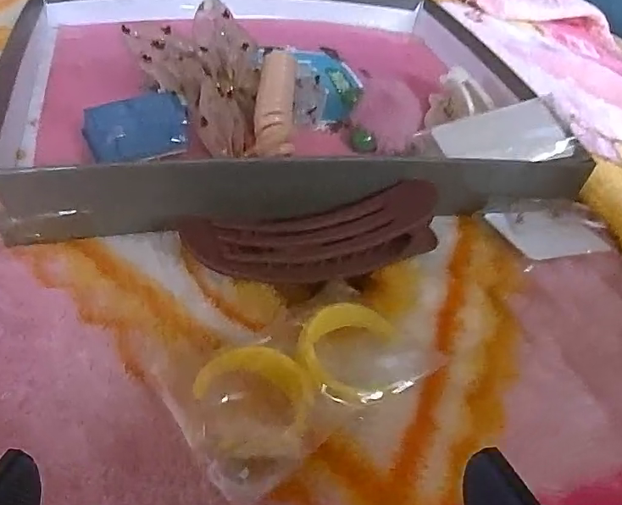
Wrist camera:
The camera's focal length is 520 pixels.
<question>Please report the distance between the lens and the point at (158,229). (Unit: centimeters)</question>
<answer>20.5 cm from the camera.</answer>
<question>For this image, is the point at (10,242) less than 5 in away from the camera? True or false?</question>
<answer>false</answer>
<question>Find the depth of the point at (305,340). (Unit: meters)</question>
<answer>Close to 0.164 m.</answer>
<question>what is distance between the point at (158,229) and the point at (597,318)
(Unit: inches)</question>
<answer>Around 8.0 in, point to point.</answer>
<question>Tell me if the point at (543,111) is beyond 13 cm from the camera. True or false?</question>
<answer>true</answer>
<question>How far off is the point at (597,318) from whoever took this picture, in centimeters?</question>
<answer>It's roughly 22.2 cm from the lens.</answer>
